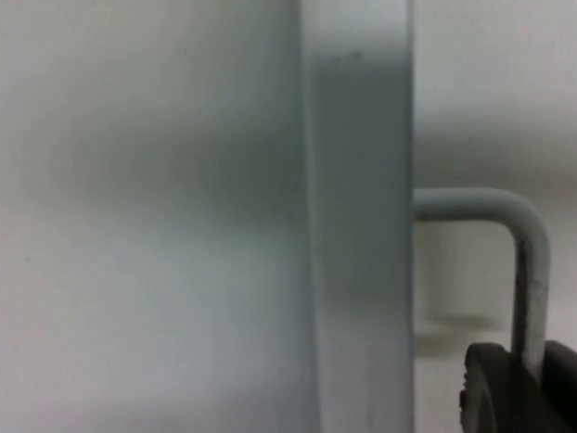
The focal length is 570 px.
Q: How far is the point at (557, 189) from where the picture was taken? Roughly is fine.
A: 4 inches
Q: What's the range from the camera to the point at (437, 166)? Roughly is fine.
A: 5 inches
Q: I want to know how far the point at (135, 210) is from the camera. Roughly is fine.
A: 5 inches
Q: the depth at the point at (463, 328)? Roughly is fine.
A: 5 inches
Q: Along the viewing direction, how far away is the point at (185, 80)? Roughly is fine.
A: 5 inches
